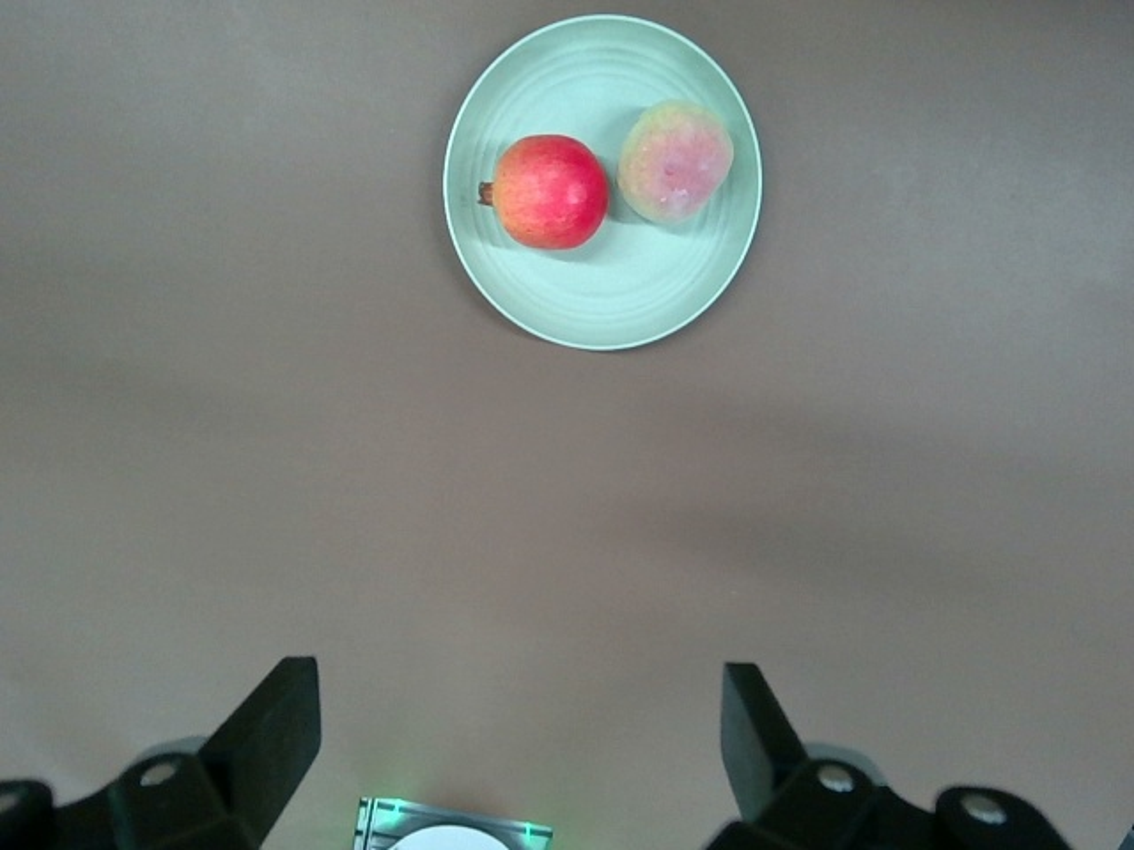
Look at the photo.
[request] What's the fruit @ 550,195's width? Tell me briefly.
[reply] Roughly 7.6cm.
[request] Estimate the camera's range to the green plate @ 580,78. Answer in a sentence.
[reply] The green plate @ 580,78 sits about 48.1cm away.
[request] please estimate depth for the fruit @ 550,195
Tell me briefly.
[reply] Roughly 43.0cm.
